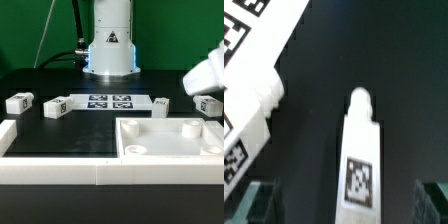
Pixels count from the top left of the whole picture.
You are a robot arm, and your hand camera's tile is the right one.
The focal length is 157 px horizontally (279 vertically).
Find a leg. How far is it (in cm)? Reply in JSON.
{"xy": [361, 140], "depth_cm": 13.0}
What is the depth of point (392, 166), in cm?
15.9
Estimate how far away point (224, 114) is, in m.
0.13
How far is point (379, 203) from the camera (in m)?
0.11
